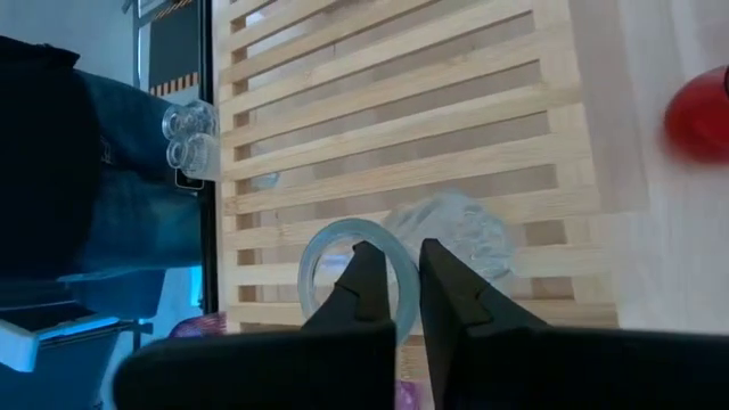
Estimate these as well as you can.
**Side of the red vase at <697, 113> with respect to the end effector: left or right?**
right

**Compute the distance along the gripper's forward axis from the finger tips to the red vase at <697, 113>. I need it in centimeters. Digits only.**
16.4

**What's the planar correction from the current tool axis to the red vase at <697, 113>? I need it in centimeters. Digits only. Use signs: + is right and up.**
[22.0, 2.4]

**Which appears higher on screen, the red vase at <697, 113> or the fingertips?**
the red vase at <697, 113>

